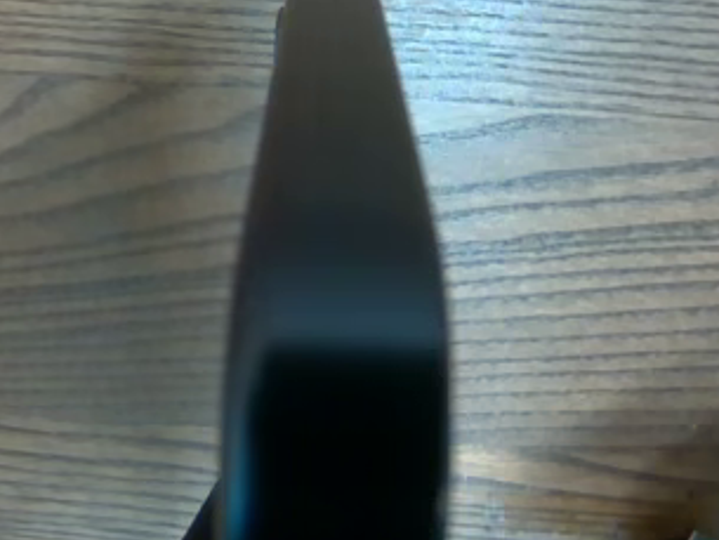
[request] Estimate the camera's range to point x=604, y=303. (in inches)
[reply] 10.9
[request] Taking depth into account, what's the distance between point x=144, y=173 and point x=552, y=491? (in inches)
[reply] 7.3
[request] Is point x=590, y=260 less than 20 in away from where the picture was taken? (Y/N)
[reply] Y
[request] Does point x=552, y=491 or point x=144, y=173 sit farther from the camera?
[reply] point x=552, y=491
